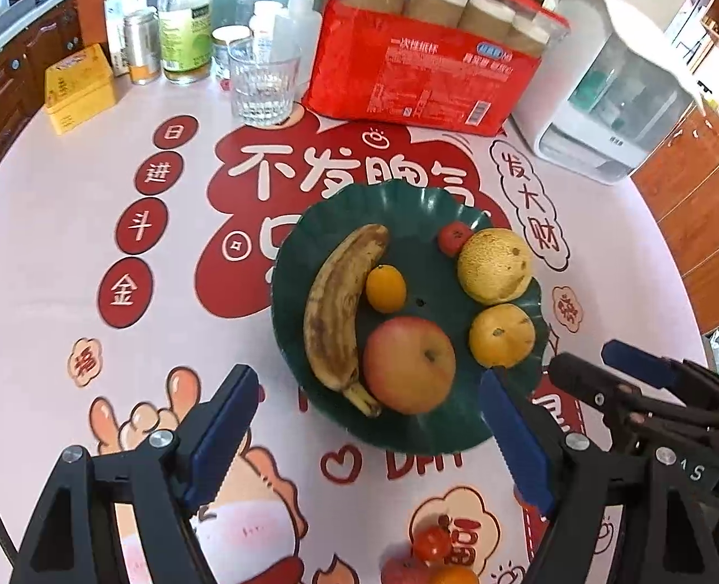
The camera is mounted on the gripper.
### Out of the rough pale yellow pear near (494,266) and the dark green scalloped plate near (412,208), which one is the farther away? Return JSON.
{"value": "dark green scalloped plate"}

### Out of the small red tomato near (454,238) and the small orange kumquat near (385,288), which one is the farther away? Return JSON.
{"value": "small red tomato"}

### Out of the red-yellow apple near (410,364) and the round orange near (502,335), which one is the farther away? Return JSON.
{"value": "round orange"}

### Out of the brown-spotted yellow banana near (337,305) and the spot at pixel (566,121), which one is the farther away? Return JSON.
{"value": "spot at pixel (566,121)"}

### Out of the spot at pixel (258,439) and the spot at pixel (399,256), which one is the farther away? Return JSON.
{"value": "spot at pixel (399,256)"}

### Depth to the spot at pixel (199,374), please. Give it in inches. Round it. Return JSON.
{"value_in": 9}

